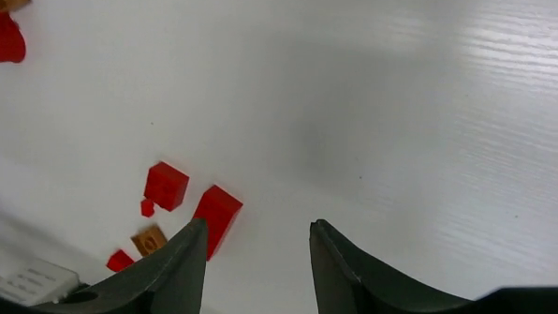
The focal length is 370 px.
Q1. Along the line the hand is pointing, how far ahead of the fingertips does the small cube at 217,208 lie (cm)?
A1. 9.8 cm.

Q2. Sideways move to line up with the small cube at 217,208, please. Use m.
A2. 0.036 m left.

